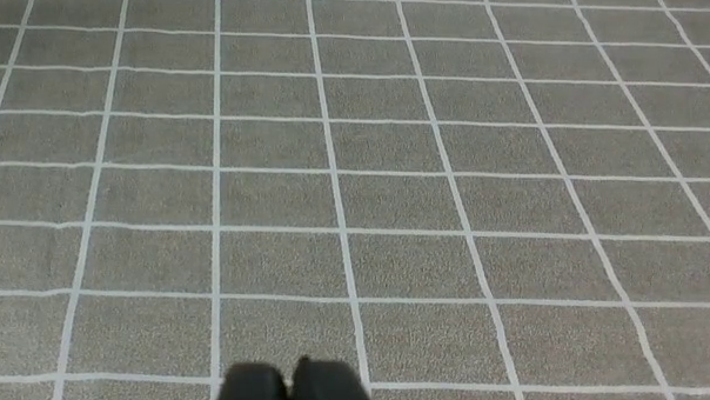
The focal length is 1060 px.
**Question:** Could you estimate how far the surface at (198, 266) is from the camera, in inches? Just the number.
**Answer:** 15.1

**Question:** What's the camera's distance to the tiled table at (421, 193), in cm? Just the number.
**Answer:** 43.2

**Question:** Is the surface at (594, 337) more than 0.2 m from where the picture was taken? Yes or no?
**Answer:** Yes.

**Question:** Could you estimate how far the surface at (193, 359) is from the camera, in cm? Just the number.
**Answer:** 34.5

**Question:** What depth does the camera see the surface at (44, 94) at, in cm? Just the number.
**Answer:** 46.8

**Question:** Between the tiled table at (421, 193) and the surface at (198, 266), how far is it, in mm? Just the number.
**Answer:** 100

